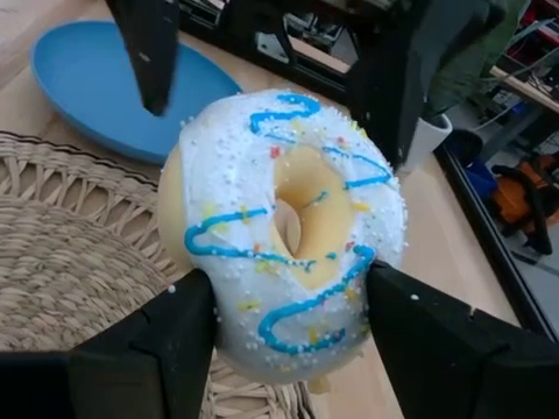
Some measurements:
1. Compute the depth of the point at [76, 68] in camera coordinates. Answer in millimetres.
The camera is 323 millimetres from the point at [76, 68].
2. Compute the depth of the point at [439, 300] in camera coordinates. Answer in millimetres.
The camera is 81 millimetres from the point at [439, 300].
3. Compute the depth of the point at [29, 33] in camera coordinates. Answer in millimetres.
The camera is 343 millimetres from the point at [29, 33].
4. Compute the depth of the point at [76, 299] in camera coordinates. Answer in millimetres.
The camera is 201 millimetres from the point at [76, 299].
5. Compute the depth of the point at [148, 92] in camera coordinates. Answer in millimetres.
The camera is 102 millimetres from the point at [148, 92].
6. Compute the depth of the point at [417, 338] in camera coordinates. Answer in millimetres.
The camera is 79 millimetres from the point at [417, 338].
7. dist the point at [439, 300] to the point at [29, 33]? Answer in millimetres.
That's roughly 421 millimetres.
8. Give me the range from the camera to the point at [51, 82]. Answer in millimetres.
Somewhere near 297 millimetres.
